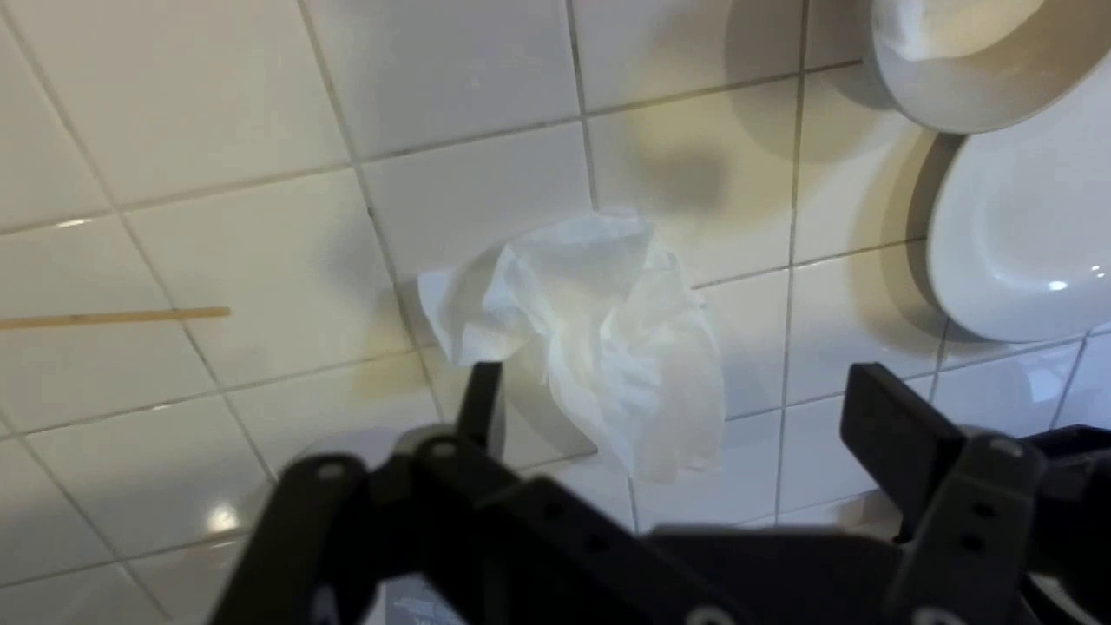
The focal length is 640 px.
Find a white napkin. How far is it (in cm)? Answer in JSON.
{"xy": [598, 338], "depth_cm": 34.9}
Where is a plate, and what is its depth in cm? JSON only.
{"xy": [1032, 235], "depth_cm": 38.2}
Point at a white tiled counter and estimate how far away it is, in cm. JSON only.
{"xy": [218, 114], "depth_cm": 28.1}
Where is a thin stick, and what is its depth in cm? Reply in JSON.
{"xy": [121, 319], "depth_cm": 32.5}
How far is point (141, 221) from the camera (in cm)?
30.1
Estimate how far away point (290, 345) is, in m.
0.350
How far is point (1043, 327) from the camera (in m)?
0.409
